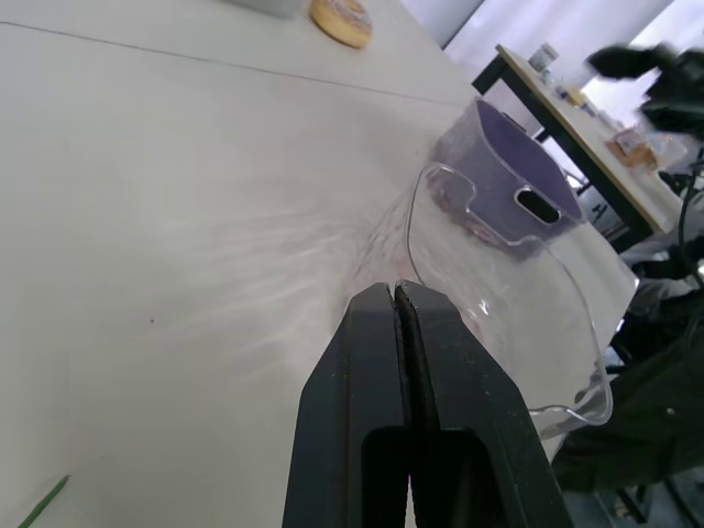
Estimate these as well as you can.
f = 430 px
Comparing the spot at <154, 351> and the spot at <378, 362>, the more distant object is the spot at <154, 351>.
The estimated distance from the spot at <378, 362> to the spot at <154, 351> is 14.4 cm.
From the viewpoint of this photo, the spot at <608, 169> is 123.2 cm away.
Of the two, the spot at <252, 361> and the spot at <196, 80>, the one nearest the camera is the spot at <252, 361>.
